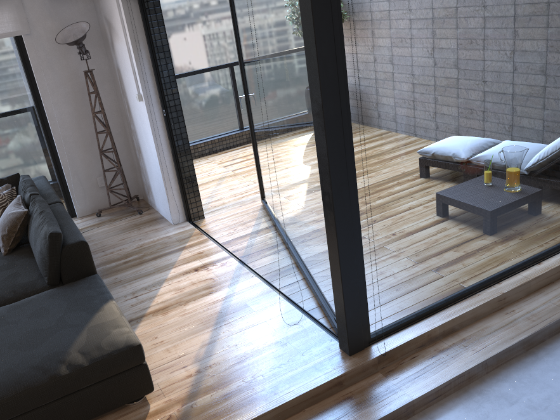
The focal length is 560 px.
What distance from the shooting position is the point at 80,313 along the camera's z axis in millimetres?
3102

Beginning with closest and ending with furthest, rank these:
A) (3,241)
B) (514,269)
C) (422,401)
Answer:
(422,401), (514,269), (3,241)

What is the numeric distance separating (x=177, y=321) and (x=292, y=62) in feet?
5.79

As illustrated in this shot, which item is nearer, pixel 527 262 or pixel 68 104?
pixel 527 262

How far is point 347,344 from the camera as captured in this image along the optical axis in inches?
118

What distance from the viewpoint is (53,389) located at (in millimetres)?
2628

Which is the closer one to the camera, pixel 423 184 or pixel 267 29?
pixel 423 184

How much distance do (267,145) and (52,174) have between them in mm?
2412

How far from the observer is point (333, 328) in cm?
331

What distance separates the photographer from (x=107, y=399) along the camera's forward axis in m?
2.79

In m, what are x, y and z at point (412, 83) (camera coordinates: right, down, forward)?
(0.65, -0.62, 2.79)

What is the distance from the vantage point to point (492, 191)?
3.30m

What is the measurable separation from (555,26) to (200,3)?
40.1 meters

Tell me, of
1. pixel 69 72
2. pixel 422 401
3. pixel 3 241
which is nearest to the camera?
pixel 422 401

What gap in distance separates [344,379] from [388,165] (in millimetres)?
1125

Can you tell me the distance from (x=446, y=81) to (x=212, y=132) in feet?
15.7

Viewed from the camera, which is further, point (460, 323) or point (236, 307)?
point (236, 307)

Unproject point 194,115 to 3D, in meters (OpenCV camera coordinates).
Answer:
(-1.09, -1.20, 7.17)

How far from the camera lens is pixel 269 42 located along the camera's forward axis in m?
3.49

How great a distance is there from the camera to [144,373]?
2.86 m

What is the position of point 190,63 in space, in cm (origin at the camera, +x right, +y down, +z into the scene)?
(-660, -1077, 4156)

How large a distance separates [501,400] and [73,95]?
14.7 ft

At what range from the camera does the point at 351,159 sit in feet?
8.88
